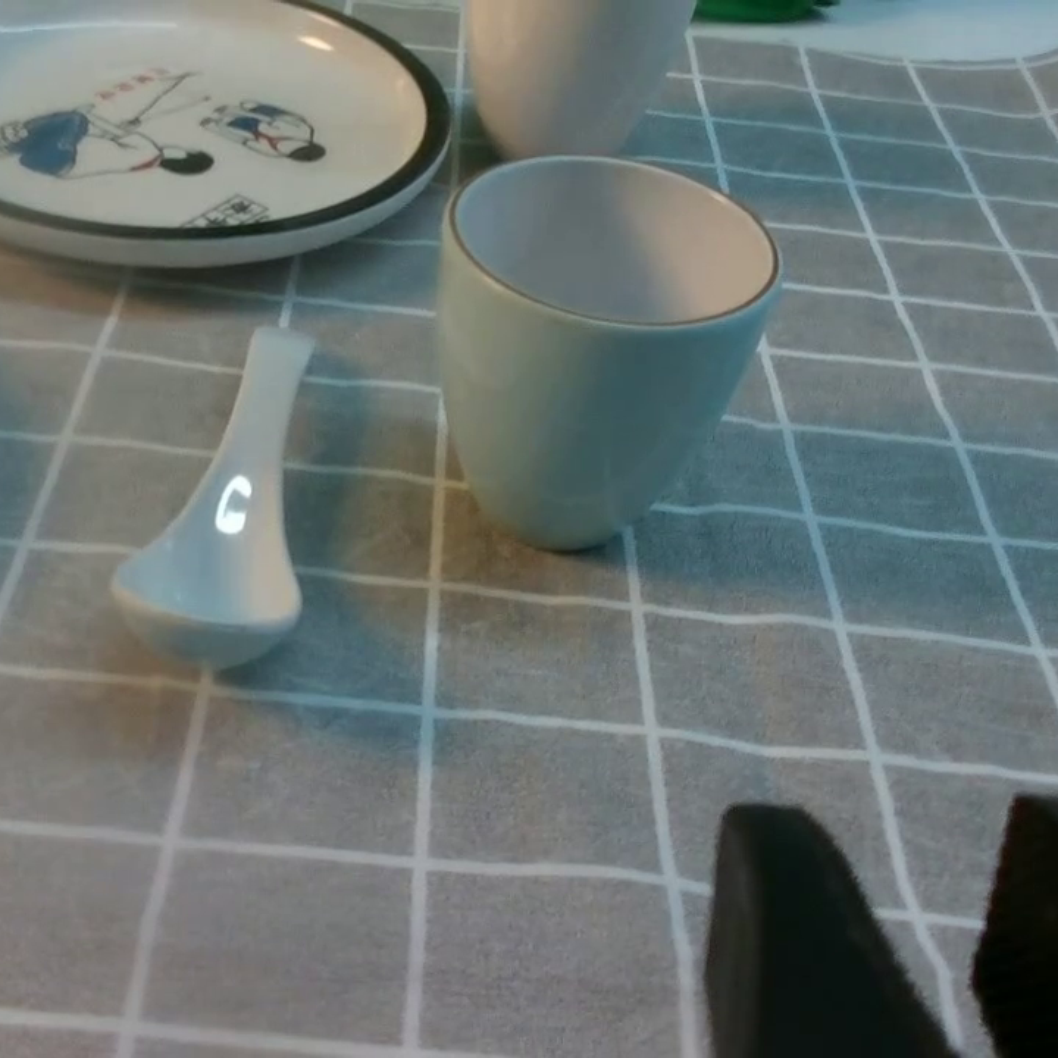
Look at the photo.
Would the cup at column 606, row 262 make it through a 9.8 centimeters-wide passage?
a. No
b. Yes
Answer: b
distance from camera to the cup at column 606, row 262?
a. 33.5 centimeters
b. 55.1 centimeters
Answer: a
